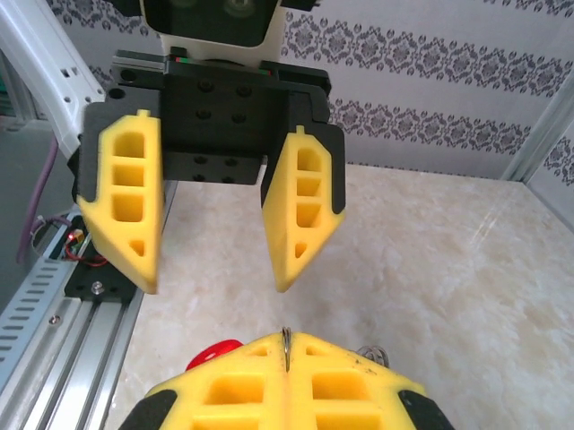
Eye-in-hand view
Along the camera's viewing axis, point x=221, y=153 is 17.9 cm out.
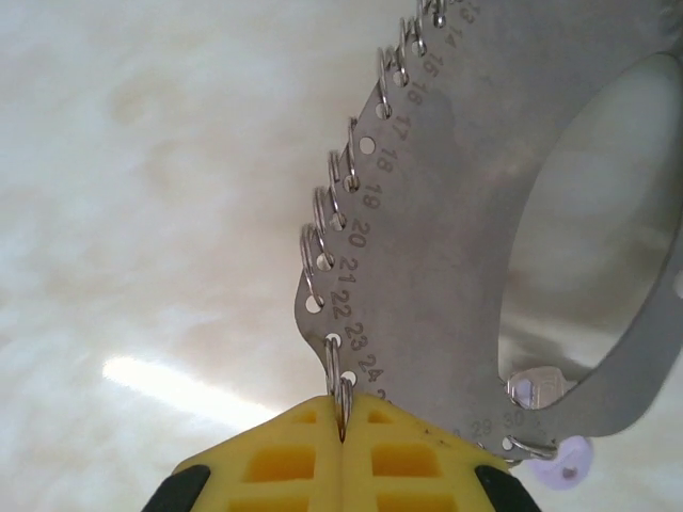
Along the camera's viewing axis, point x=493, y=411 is 14.3 cm out.
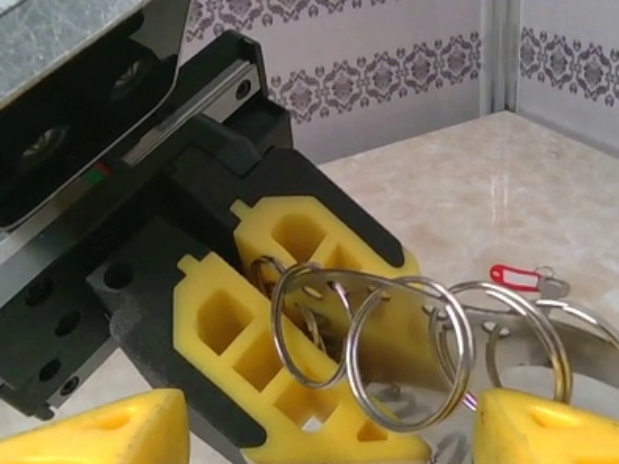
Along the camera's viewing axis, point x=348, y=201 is 14.3 cm out.
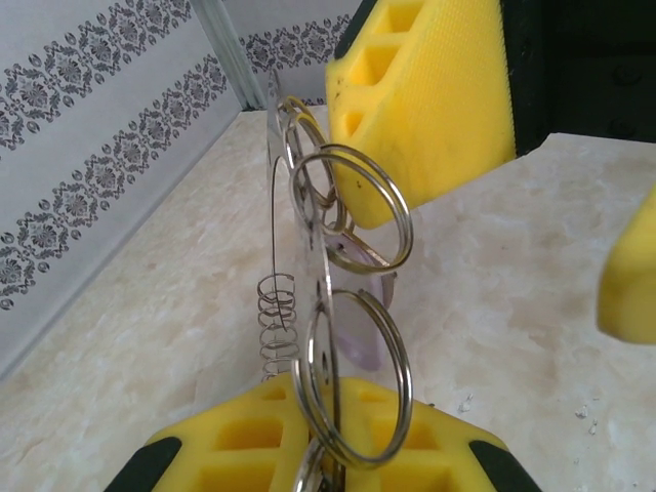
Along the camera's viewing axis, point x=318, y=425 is 6.0 cm out.
